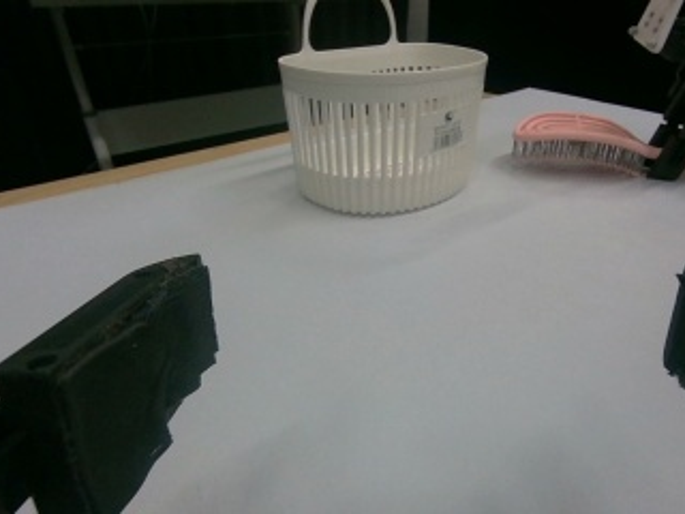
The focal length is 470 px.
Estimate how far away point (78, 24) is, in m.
1.443
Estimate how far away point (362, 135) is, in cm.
31.0
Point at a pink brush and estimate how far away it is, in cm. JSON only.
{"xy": [568, 138], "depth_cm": 41.3}
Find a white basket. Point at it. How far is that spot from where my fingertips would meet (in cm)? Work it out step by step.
Where the fingertips would meet: at (433, 288), depth ~ 11.4 cm
White basket: at (379, 101), depth ~ 29.5 cm
Ahead = object depth - fingertip depth = 29.5 - 11.4 = 18.1 cm
Right of the fingertips ~ -1.9 cm
Down from the fingertips ~ -10.7 cm
Total distance = sqrt(ahead**2 + right**2 + down**2) = sqrt(18.1**2 + (-1.9)**2 + (-10.7)**2) = 21.1 cm
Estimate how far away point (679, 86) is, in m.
0.408
